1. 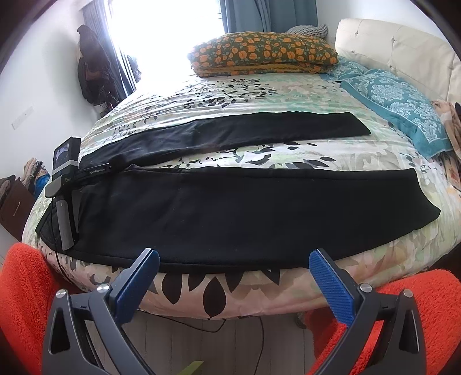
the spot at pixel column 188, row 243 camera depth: 217 millimeters
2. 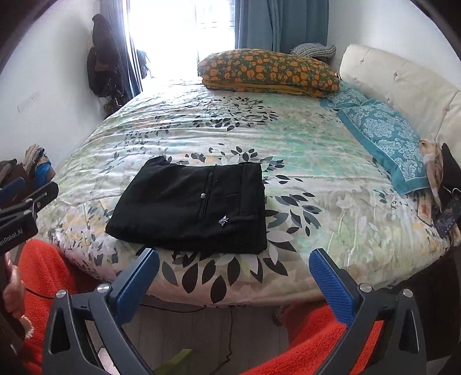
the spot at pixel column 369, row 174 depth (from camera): 477 millimeters
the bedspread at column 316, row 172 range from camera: 484 millimeters
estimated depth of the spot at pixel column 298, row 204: 399 millimeters
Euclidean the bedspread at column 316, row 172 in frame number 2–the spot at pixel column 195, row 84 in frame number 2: 1248 millimeters
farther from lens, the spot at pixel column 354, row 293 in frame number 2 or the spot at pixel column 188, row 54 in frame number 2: the spot at pixel column 188, row 54 in frame number 2
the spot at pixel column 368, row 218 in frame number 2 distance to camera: 355 millimeters
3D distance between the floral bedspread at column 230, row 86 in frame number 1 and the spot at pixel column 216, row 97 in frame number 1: 194 millimeters
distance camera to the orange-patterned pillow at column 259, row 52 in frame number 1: 770 millimeters
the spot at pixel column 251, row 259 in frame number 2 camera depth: 308 millimeters
